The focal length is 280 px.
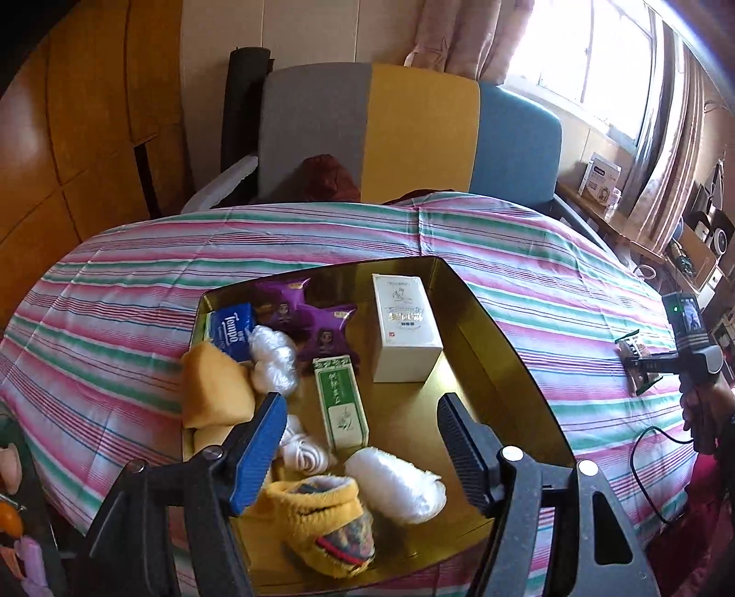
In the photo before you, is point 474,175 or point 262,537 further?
point 474,175

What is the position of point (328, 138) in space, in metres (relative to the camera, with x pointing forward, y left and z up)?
(0.802, 0.111, 0.612)

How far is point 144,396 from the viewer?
227mm

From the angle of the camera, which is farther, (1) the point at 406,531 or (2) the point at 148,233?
(2) the point at 148,233

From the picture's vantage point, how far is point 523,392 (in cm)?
21.6

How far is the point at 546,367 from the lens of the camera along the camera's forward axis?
0.945 ft

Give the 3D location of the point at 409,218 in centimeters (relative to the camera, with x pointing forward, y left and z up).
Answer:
(47.9, -8.7, 18.4)

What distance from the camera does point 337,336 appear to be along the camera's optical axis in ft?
0.811

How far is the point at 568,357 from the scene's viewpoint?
30.2cm

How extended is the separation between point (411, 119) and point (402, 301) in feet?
2.685

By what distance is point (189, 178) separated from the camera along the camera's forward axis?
3.521 ft

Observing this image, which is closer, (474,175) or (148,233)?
(148,233)

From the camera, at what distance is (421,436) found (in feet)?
0.742

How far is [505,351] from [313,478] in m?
0.196

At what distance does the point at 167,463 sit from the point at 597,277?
779 millimetres

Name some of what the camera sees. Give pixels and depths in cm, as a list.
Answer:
- gold tray [496, 367]: 25.2 cm
- green box [342, 402]: 20.6 cm
- yellow sock [321, 519]: 13.4 cm
- white box [407, 329]: 23.5 cm
- blue Tempo tissue pack [231, 331]: 25.1 cm

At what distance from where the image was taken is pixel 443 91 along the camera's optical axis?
0.682m

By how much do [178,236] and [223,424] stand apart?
420 mm
